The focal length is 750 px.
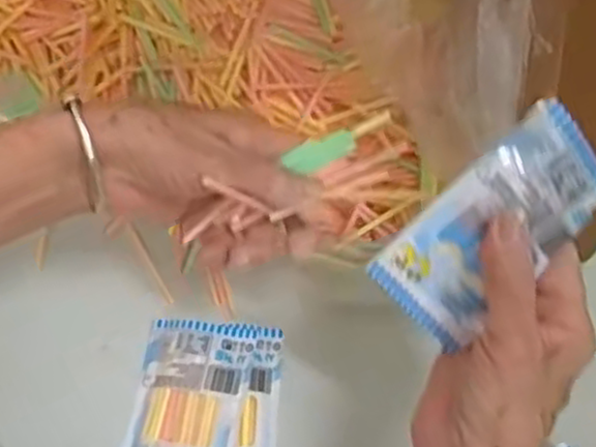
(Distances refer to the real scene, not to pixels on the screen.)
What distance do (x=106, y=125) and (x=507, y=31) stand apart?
0.634 feet

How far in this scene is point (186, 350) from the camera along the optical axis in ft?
1.416

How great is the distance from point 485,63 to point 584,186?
0.099 meters

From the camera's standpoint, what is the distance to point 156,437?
41.0cm

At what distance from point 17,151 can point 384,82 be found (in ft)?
0.715

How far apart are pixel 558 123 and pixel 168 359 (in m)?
0.245

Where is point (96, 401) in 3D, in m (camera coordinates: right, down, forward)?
(-0.118, 0.105, 0.430)

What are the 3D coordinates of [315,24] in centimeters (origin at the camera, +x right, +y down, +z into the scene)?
(1.0, -12.5, 50.3)

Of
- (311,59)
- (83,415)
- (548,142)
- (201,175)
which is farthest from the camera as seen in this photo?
(311,59)

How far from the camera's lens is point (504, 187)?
32.9cm

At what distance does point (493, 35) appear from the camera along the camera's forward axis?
0.378m

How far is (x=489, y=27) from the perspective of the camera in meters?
0.377

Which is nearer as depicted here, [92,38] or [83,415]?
[83,415]

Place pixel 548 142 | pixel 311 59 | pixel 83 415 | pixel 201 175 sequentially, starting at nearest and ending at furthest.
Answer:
1. pixel 548 142
2. pixel 201 175
3. pixel 83 415
4. pixel 311 59

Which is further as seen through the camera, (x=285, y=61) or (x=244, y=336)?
(x=285, y=61)

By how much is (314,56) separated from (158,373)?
0.740 ft

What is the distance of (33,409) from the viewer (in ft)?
1.394

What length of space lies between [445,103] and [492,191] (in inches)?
3.98

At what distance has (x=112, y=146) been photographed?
353mm

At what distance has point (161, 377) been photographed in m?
0.429

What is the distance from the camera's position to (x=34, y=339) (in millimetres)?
443

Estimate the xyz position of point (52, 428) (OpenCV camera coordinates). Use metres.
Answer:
(-0.142, 0.118, 0.419)
